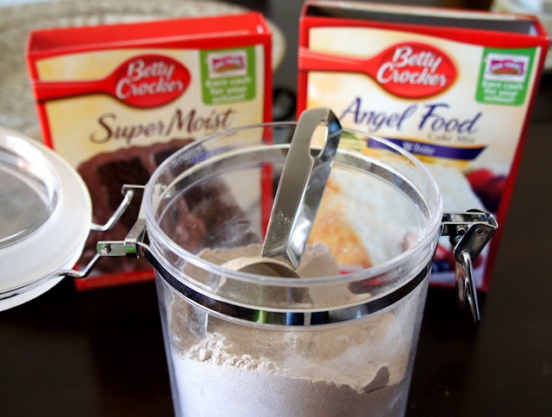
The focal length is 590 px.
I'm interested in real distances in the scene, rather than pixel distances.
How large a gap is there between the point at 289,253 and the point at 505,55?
0.82ft

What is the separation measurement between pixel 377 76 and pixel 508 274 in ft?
0.79

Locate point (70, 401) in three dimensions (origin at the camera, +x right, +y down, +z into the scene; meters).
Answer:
(-0.16, 0.15, 0.45)

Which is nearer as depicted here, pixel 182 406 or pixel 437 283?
pixel 182 406

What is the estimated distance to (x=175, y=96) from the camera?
516 millimetres

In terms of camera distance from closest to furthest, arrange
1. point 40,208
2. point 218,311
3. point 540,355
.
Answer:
1. point 218,311
2. point 40,208
3. point 540,355

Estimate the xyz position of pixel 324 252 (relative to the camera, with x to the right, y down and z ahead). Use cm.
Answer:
(4, 4, 48)

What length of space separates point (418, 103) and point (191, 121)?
201 millimetres

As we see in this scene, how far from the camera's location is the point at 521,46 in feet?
1.52

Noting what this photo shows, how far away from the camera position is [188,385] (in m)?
0.38

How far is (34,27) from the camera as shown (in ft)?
3.20

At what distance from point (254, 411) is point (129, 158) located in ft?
0.90

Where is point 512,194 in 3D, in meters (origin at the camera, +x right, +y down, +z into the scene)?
(0.28, -0.02, 0.68)

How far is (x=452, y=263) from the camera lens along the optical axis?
1.82 feet

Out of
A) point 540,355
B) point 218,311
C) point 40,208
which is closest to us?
point 218,311

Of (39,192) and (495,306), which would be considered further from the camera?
(495,306)

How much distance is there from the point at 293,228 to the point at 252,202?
137 millimetres

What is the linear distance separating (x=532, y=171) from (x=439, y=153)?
0.84 ft

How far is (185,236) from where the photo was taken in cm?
46

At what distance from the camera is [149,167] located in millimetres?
542

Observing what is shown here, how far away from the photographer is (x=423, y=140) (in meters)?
0.52

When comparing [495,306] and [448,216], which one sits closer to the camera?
[448,216]

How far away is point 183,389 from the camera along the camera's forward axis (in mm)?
398
